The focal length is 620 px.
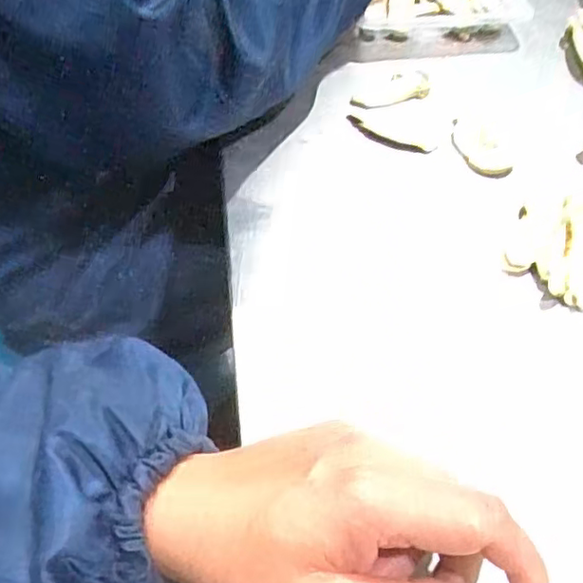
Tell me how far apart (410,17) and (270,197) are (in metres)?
0.23

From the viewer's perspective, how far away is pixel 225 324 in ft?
1.85

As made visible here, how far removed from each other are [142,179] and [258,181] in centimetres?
11.2

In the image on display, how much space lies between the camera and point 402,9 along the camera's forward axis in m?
0.52

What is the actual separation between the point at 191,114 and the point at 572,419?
0.30 m

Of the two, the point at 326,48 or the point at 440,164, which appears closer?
the point at 440,164

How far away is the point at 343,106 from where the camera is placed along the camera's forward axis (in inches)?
17.71

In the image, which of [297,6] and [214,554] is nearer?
[214,554]

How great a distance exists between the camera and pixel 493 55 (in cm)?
50.5

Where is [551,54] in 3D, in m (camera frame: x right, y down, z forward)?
(0.211, -0.193, 0.503)

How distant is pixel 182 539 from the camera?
23.4cm

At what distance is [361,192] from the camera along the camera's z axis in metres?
0.42

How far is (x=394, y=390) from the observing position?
396mm

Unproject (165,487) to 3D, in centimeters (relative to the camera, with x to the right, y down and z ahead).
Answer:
(-5.1, 7.9, 25.1)

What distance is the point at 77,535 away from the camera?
22.5 cm

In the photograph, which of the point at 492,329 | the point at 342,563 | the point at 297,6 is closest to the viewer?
the point at 342,563

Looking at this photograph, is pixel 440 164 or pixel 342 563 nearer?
pixel 342 563

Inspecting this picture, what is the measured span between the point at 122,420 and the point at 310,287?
7.16 inches

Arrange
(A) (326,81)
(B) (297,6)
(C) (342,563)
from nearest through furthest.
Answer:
(C) (342,563) < (B) (297,6) < (A) (326,81)

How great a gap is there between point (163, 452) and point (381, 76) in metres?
0.34

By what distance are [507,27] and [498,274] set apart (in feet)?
0.83

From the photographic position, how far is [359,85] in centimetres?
46.1

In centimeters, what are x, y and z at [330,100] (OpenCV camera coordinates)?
(2.9, -13.9, 45.1)
